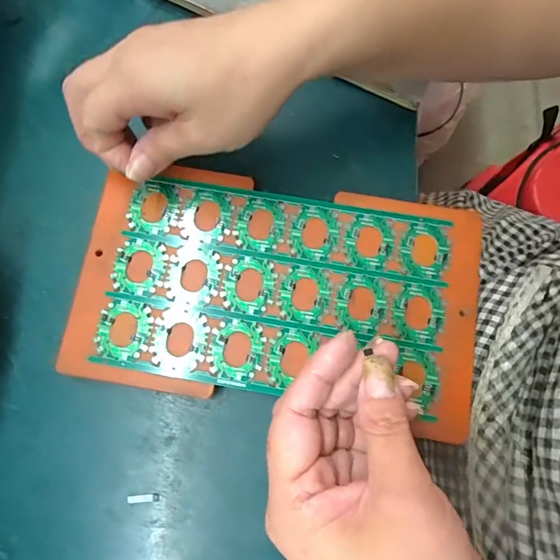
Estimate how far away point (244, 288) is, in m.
0.26
